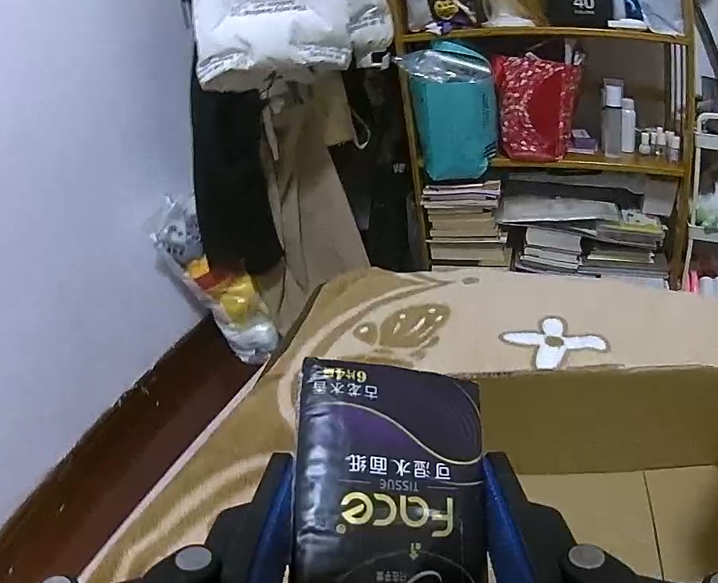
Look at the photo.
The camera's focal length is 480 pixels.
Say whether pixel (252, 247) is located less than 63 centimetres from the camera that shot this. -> no
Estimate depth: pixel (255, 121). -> 102.7 centimetres
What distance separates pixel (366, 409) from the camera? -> 10.6 centimetres
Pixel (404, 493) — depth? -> 9.6 centimetres
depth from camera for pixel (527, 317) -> 53.3 centimetres
